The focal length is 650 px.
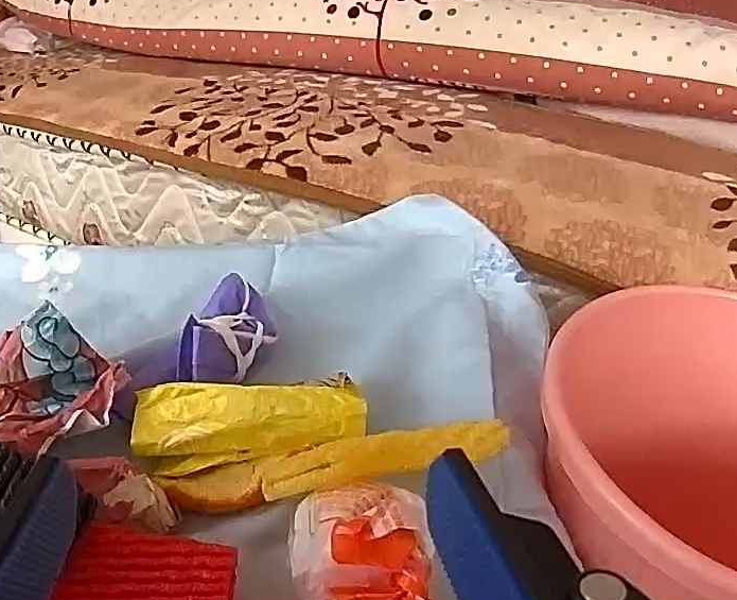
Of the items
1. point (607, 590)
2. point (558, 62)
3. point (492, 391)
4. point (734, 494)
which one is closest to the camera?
point (607, 590)

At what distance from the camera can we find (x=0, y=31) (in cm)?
115.1

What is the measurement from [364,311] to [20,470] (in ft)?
0.701

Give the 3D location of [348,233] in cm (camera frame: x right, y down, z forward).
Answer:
(-1.3, -4.4, 43.0)

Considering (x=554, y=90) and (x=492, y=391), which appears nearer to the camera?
(x=492, y=391)

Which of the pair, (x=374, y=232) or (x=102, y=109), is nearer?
(x=374, y=232)

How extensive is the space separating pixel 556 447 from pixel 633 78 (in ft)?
1.674

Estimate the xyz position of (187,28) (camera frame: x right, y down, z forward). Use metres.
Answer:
(-0.257, -0.405, 0.883)

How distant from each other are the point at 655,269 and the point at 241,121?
433 mm

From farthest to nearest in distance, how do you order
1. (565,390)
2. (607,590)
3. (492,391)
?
1. (492,391)
2. (565,390)
3. (607,590)

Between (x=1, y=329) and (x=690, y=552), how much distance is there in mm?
359

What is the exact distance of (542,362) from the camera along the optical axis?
352mm

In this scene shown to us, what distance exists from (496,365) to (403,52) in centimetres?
52.7

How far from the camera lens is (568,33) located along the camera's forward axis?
64.1cm

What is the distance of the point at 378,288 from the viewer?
1.251 feet

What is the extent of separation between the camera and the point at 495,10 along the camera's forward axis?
68.4cm

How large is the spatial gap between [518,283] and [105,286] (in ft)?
0.818

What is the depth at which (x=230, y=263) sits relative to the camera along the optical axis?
0.393m

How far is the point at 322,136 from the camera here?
2.028 feet

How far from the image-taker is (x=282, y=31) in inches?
31.98

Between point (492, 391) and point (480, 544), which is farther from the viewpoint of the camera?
point (492, 391)

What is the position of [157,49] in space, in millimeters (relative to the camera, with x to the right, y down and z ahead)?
(-318, -393, 928)

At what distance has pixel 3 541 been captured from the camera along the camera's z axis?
0.081 metres
